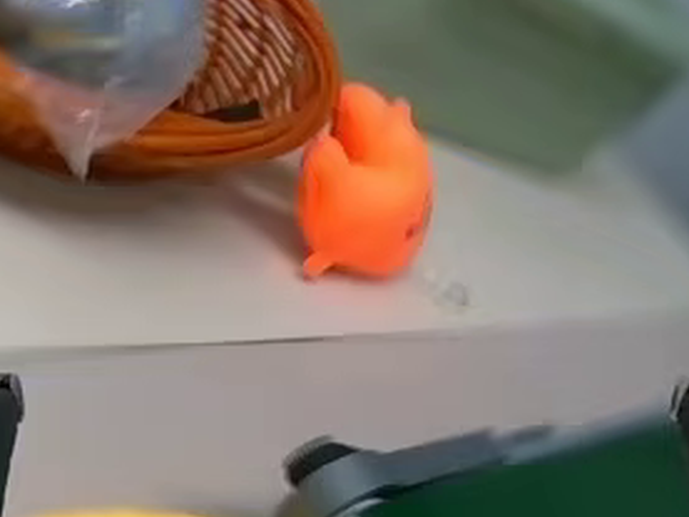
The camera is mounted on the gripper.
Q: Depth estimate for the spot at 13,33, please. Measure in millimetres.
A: 335 millimetres
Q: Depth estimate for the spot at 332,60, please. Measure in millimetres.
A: 492 millimetres
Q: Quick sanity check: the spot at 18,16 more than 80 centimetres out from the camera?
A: no
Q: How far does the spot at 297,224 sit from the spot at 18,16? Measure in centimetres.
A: 20.1 centimetres
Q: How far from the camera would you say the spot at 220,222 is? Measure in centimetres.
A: 46.2 centimetres
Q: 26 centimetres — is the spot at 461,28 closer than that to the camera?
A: no
